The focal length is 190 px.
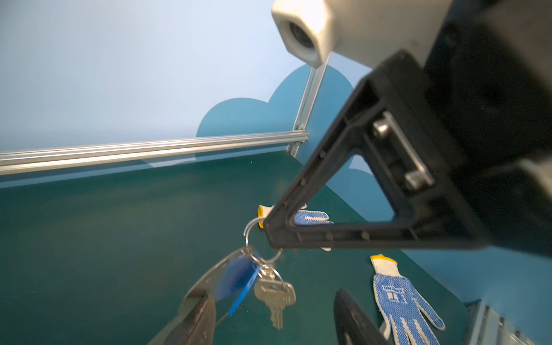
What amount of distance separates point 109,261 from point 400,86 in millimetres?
452

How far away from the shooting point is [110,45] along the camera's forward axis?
1.232 feet

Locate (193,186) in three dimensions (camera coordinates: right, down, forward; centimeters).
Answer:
(-21.2, -1.5, 52.5)

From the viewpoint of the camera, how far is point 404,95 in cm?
6.1

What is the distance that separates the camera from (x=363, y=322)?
7.0 centimetres

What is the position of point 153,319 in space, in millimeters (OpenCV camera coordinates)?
(-181, 182, 297)

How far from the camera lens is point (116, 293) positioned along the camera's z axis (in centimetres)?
30.9

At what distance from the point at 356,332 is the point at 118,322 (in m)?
0.36

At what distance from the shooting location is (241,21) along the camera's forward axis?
0.47 meters

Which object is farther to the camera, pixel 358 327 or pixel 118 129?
pixel 118 129

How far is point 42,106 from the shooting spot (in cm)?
37.1

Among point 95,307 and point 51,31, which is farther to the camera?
point 51,31

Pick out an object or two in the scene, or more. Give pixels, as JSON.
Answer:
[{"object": "thin metal ring", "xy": [246, 231]}]

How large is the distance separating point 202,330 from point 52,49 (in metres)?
0.53

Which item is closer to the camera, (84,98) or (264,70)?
(84,98)

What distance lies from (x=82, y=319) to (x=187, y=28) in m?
0.53

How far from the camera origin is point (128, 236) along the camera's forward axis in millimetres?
381

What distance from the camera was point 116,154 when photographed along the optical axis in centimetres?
44.9
